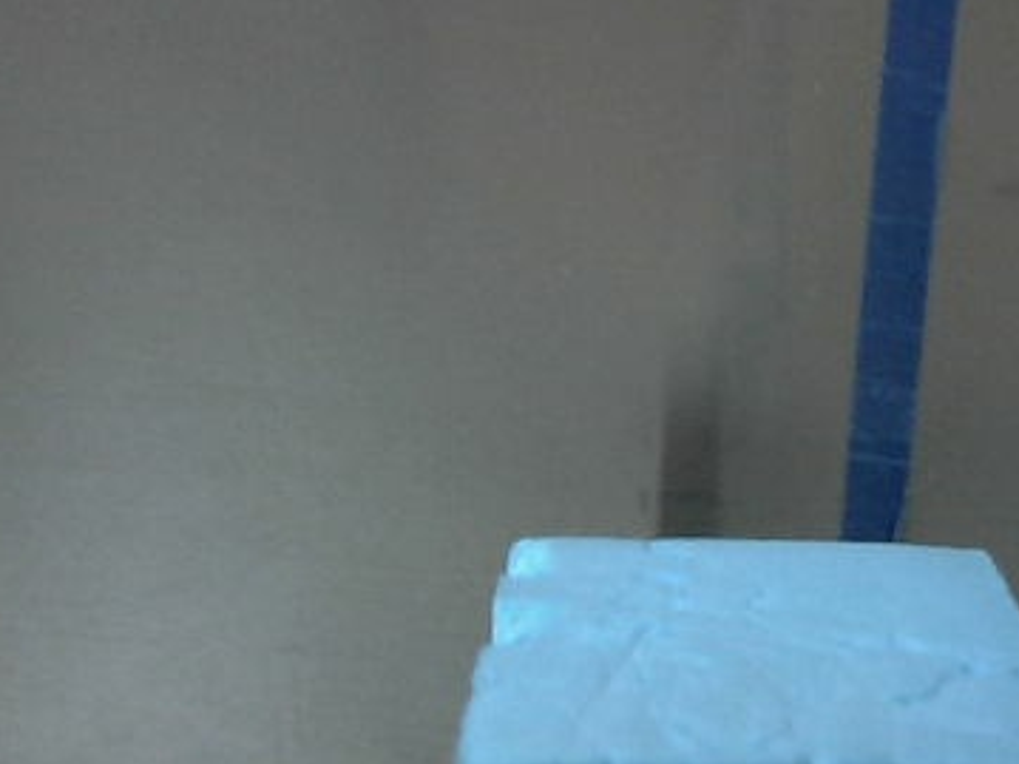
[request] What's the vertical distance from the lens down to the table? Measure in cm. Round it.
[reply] 20
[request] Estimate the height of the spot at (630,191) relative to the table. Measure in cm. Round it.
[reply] 0
